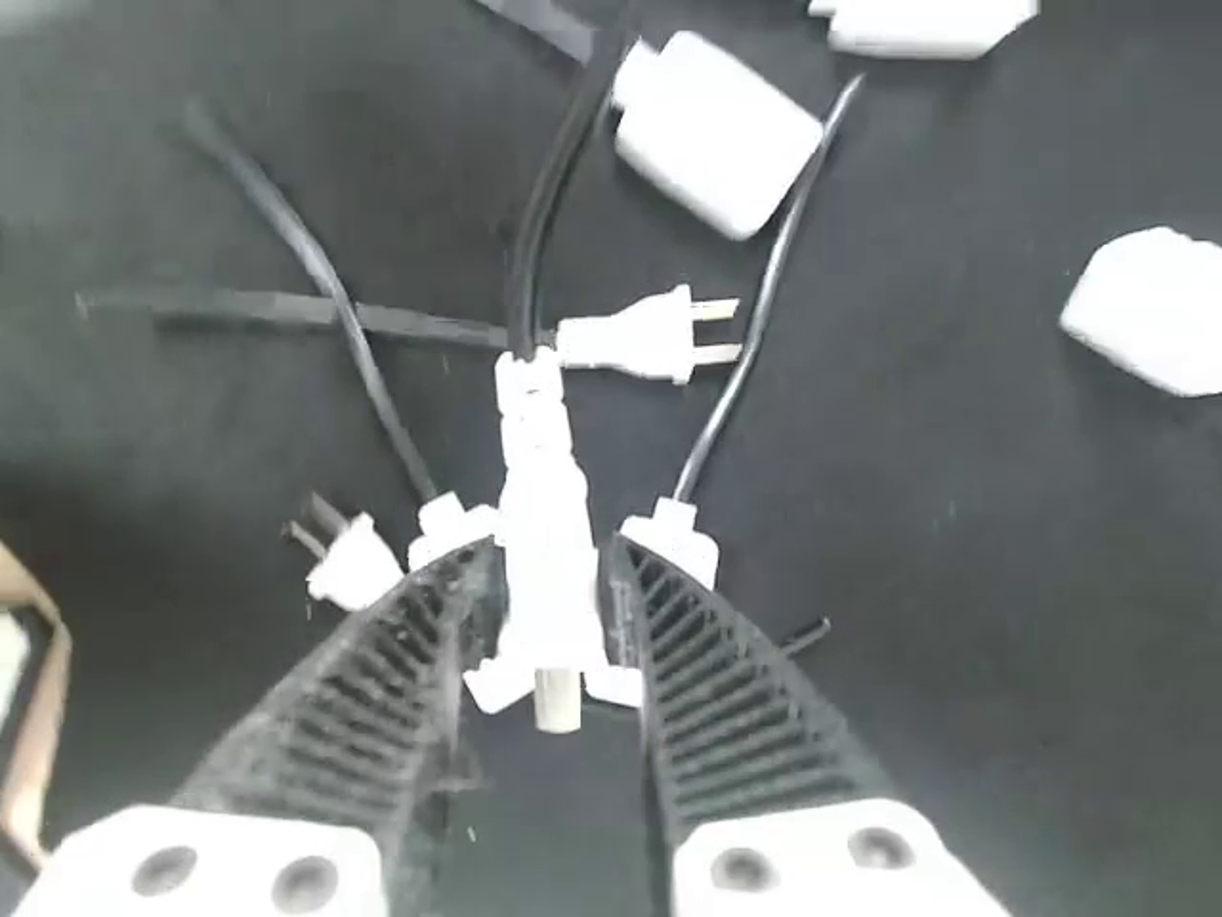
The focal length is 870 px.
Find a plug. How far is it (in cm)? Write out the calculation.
Pixel: (646, 342)
Endpoints: (639, 301), (662, 378)
Size in the image = √((662 − 639)² + (378 − 301)²) = 80 px
Physical size ≈ 2.3 cm
Depth = focal length × physical size ÷ size in the image = 870 × 2.3 ÷ 80 = 25.0 cm
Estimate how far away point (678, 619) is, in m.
0.11
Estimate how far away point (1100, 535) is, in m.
0.28
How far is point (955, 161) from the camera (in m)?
0.27
